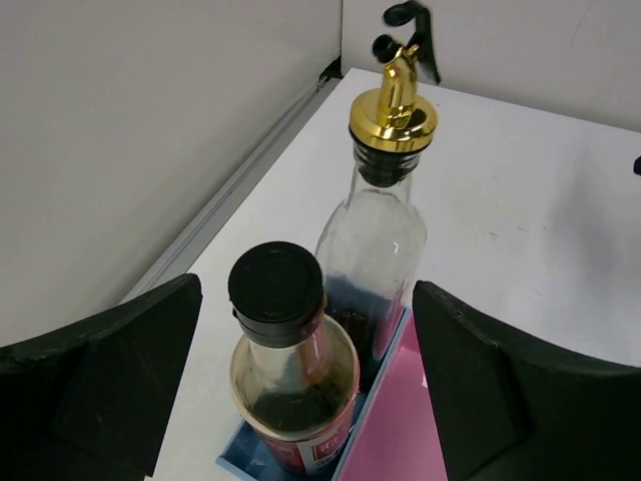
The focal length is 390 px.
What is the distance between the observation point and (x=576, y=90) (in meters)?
0.582

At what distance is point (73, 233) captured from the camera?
0.343 meters

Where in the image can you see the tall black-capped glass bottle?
(291, 381)

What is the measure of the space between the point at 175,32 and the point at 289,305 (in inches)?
13.59

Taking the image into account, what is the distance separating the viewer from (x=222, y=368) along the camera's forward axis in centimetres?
36.7

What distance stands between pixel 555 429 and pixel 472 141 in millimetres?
568

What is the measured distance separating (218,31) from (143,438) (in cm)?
42.4

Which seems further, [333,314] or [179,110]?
[179,110]

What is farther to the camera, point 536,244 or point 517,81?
point 517,81

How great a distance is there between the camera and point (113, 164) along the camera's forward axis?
1.165 ft

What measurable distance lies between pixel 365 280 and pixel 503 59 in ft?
1.817

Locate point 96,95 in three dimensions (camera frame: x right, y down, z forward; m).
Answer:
(-0.181, -0.120, 0.314)

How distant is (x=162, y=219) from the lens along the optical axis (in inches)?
17.77

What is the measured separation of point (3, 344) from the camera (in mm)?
317

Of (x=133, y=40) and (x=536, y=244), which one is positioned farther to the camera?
(x=536, y=244)

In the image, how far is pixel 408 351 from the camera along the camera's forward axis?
371 millimetres

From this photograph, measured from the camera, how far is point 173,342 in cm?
12.5

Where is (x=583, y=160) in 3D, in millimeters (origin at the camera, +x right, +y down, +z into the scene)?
(365, -115, 540)
